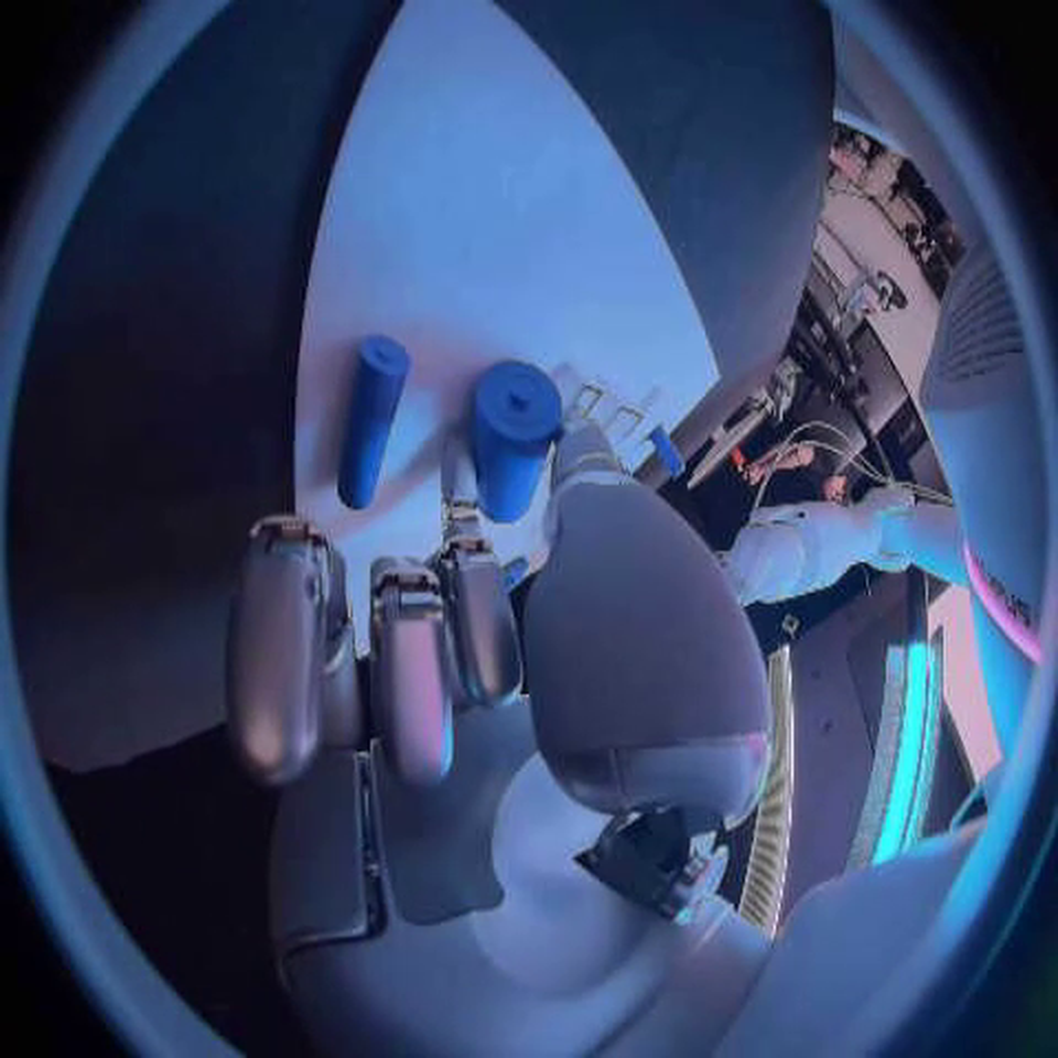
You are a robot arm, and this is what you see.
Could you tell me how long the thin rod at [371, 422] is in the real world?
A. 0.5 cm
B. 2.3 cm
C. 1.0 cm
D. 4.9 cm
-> D
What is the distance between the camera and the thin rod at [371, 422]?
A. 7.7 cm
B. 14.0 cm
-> A
